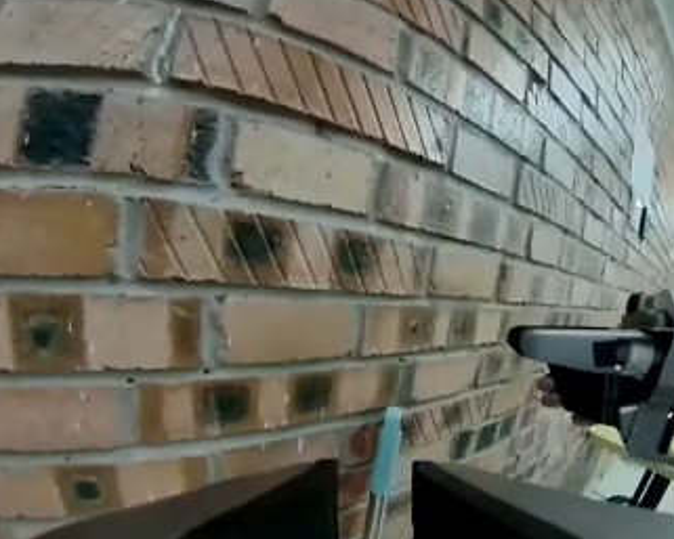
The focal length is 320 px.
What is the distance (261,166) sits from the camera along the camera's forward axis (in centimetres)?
21.3

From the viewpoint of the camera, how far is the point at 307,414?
0.255 m

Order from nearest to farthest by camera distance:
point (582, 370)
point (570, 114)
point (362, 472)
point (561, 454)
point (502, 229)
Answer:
point (582, 370)
point (362, 472)
point (502, 229)
point (570, 114)
point (561, 454)

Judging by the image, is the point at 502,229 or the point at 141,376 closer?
the point at 141,376

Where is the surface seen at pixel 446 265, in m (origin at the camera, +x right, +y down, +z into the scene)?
(0.111, -0.006, 0.310)

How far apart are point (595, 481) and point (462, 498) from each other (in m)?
2.140

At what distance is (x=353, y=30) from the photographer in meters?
0.227

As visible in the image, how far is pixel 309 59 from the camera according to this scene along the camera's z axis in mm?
216

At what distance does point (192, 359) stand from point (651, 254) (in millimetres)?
1432

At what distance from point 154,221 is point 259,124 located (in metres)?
0.092

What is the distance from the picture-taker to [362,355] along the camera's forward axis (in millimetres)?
274

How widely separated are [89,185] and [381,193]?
207mm

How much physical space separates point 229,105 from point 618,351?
12.87 inches

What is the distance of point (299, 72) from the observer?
21.4 cm

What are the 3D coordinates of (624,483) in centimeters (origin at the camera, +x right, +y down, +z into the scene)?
(194.8, 140.9, 132.7)

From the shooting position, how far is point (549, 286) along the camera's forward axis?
1.414 feet

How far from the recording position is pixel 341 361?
0.867ft

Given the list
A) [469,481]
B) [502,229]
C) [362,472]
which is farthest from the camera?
[502,229]

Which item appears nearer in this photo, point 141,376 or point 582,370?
point 141,376

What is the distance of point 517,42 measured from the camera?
1.058ft

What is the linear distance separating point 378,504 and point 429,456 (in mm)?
102

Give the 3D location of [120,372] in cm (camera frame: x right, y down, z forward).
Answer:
(-14.4, 6.3, 18.3)

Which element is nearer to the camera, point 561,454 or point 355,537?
point 355,537
